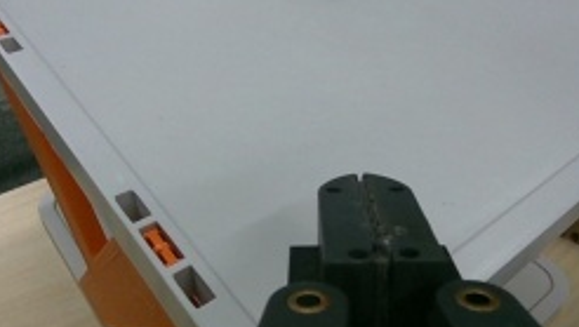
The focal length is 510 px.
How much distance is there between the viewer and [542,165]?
0.450 feet

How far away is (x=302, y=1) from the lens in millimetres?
204

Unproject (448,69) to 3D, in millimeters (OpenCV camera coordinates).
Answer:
(55, -32, 173)

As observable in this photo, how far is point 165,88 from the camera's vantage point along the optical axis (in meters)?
0.16

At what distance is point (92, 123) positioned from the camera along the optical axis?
0.14 m

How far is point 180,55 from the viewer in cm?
17.0

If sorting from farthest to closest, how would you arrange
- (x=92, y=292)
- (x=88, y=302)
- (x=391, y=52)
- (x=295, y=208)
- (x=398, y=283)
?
1. (x=88, y=302)
2. (x=92, y=292)
3. (x=391, y=52)
4. (x=295, y=208)
5. (x=398, y=283)

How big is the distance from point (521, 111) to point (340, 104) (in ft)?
0.19

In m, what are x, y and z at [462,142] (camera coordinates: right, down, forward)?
(0.050, -0.006, 0.145)

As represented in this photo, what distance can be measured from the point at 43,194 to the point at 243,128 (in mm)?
259

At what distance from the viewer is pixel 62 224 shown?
0.32 m

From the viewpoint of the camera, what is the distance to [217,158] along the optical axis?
13.3 centimetres

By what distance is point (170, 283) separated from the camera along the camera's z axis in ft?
0.34

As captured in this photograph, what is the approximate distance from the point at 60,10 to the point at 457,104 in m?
0.14

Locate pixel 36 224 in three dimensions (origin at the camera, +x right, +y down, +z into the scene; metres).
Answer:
(-0.161, 0.039, 0.333)

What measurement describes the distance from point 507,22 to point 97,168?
0.536 feet

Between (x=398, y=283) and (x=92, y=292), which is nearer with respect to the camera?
(x=398, y=283)

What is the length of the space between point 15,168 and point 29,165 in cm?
3.2

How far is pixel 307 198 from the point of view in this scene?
0.393ft

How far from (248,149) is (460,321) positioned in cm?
8.5

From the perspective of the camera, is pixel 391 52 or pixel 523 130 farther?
pixel 391 52

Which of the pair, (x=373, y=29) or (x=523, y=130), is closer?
(x=523, y=130)

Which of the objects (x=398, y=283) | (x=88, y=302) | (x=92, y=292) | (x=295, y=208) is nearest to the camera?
(x=398, y=283)
